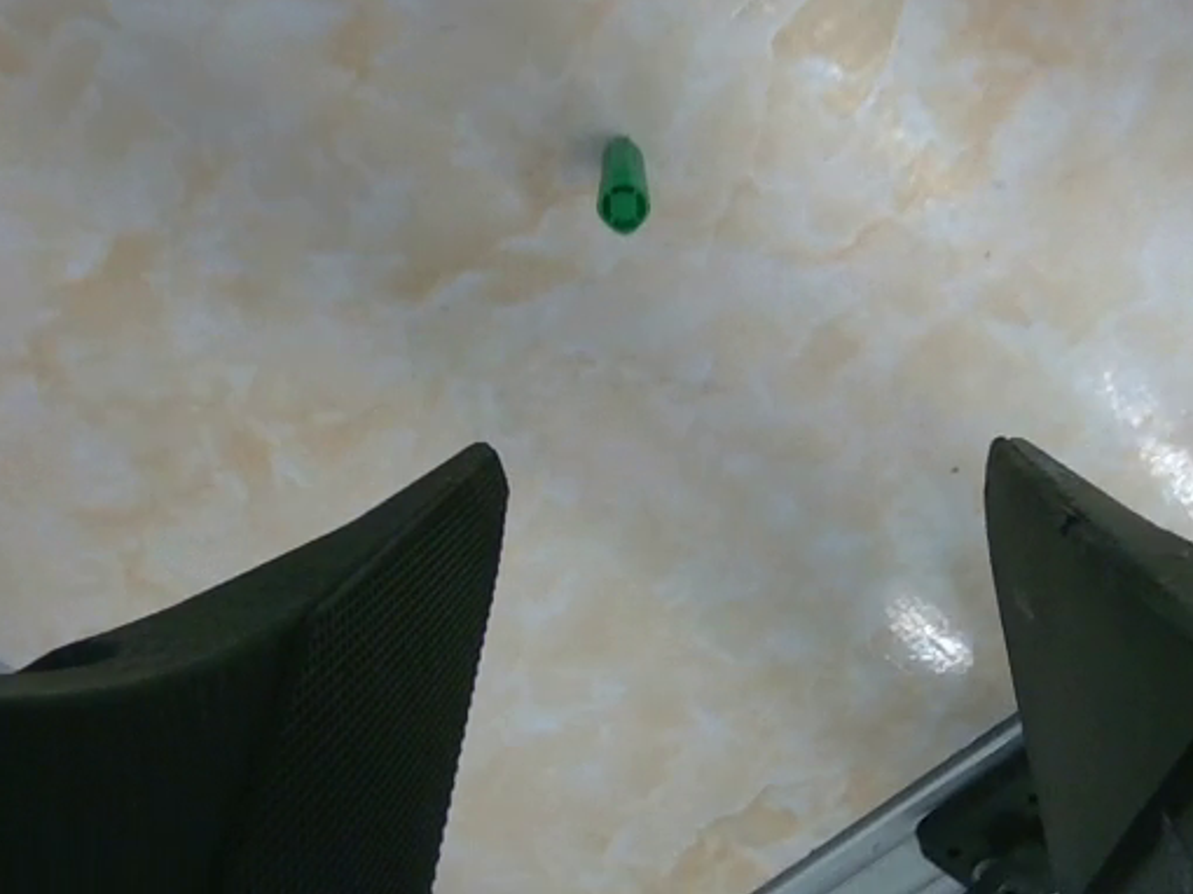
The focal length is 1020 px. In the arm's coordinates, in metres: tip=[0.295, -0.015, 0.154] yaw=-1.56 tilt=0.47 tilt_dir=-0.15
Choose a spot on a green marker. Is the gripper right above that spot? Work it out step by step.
Green marker: at (623, 169)
Going straight down, the gripper lands at: (706, 201)
Gap right in the picture ≈ -0.021 m
Gap up in the picture ≈ 0.016 m
Picture right, in the arm's axes = (cos(yaw), sin(yaw)) = (cos(-1.56), sin(-1.56)) = (0.011, -1.000)
Picture up, in the arm's axes = (-sin(yaw), cos(yaw)) = (1.000, 0.011)
Move = gap right × picture right + gap up × picture up = -0.021 × (0.011, -1.000) + 0.016 × (1.000, 0.011) = (0.016, 0.021) m
Goal = tip + move = (0.295, -0.015) + (0.016, 0.021) = (0.311, 0.006) m
Length of the move = √(0.016² + 0.021²) = 0.026 m
Lined up (within 0.02 m)? 0.026 ≥ 0.02, so no
